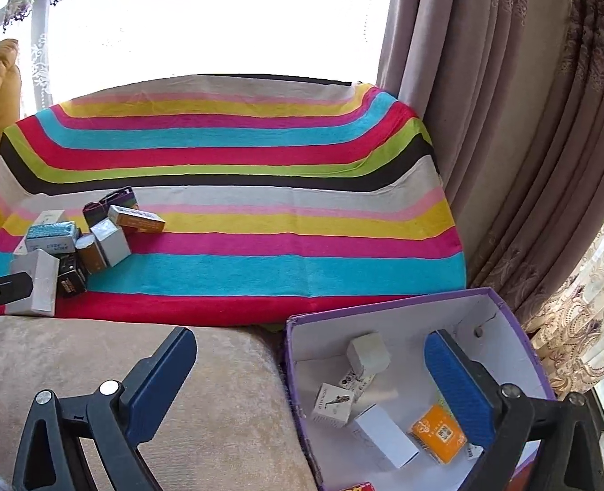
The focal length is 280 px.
Estimate the distance from the camera to the purple box seen at <512, 321>. [centimetres]
If it isn't there, say "None".
roughly 29.4 cm

Point to a white carton, then give the depth in centimetres. If it isn't there, say "None".
<386, 435>, 24.1 cm

Point to an orange carton, then give the depth in centimetres. If it isn't there, say "None".
<438, 433>, 25.0 cm

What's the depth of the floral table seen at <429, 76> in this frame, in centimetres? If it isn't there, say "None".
None

Does the point at <508, 119> fall at a range of less than 42 cm from the camera?
no

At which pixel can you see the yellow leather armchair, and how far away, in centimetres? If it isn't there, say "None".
None

What depth does the camera see the beige cushion seen at <206, 411> at, in centimetres? If it isn't there, say "None".
roughly 14.5 cm

